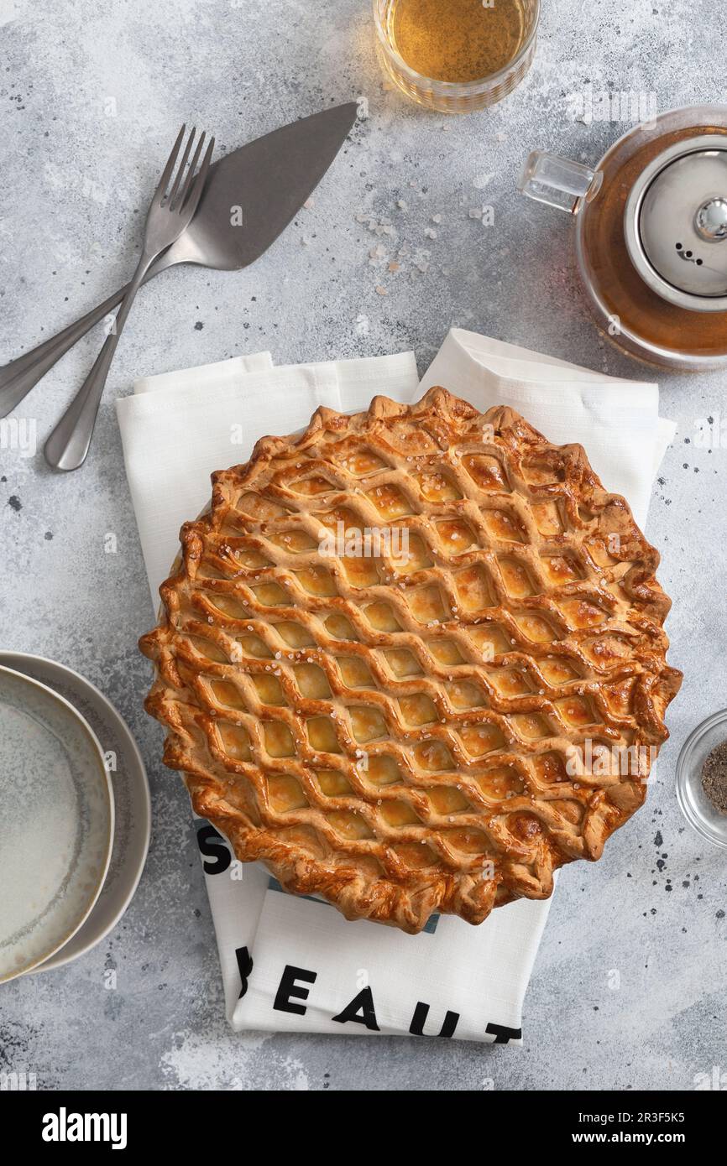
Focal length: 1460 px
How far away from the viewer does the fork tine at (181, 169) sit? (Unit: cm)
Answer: roughly 78.3 centimeters
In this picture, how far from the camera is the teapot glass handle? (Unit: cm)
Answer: roughly 74.0 centimeters
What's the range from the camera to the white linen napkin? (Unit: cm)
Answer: roughly 77.3 centimeters
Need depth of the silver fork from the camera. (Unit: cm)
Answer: roughly 78.1 centimeters
